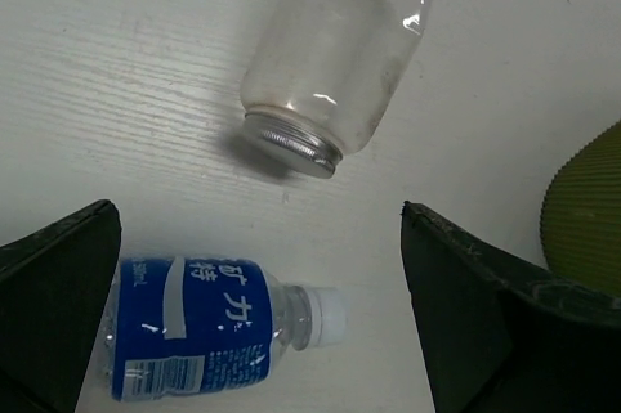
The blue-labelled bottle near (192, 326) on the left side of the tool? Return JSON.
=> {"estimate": true}
